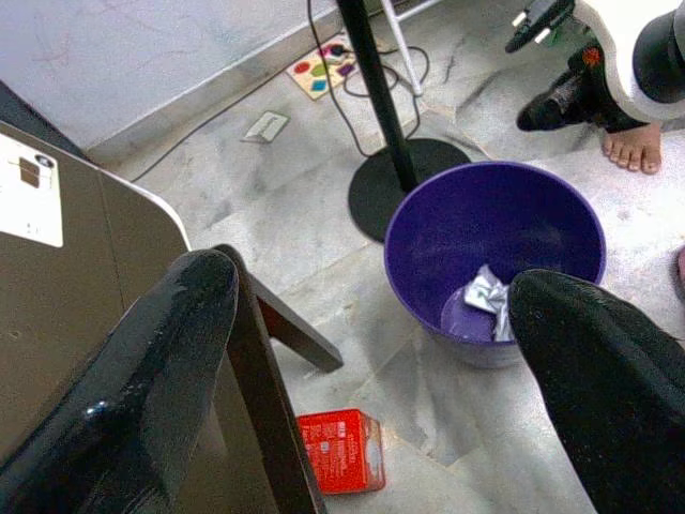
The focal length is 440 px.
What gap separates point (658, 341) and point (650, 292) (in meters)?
0.84

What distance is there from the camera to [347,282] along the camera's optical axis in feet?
3.05

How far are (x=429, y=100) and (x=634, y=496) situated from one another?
3.739 feet

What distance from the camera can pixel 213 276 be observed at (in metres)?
0.09

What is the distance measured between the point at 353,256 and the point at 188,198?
532 millimetres

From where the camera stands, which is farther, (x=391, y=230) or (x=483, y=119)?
(x=483, y=119)

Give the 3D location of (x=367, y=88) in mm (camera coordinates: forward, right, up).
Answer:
(754, 41, 297)

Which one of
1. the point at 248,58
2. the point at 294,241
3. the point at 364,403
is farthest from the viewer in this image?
the point at 248,58

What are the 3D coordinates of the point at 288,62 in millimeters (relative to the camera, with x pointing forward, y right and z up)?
(1333, -172, 605)

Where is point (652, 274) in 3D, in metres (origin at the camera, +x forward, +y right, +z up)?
(0.763, 0.546, -0.028)

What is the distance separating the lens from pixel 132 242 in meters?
0.31

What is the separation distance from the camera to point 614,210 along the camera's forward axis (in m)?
0.83

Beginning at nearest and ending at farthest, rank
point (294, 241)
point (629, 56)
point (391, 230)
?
point (629, 56), point (391, 230), point (294, 241)

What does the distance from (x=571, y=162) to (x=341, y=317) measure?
0.58m

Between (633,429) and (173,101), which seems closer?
(633,429)

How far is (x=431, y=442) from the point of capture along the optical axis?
2.445 ft

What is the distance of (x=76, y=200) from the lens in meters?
0.29

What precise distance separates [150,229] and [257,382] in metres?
0.17

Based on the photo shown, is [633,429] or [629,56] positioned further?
[629,56]

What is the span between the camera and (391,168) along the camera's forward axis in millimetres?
1003

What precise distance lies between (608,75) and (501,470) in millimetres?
645

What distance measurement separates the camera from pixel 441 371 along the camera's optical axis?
0.80 meters

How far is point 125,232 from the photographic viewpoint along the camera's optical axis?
1.033ft
